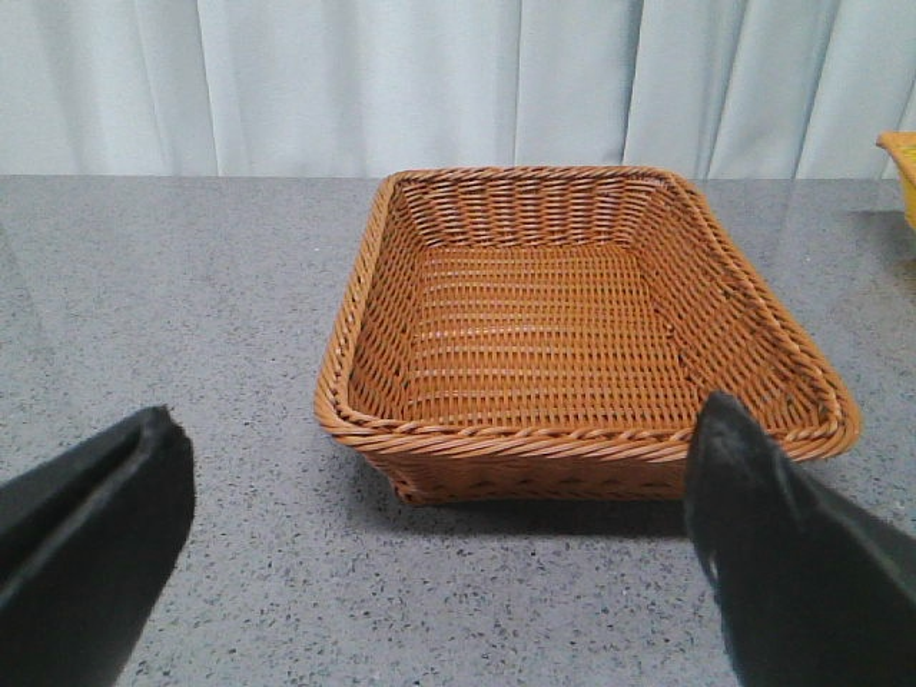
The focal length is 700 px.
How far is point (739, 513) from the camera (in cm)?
8.7
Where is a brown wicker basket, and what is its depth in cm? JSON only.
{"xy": [541, 321], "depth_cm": 47.8}
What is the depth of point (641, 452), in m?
0.29
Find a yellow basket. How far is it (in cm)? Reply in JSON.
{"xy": [895, 146], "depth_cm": 58.2}
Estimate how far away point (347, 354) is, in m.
0.34
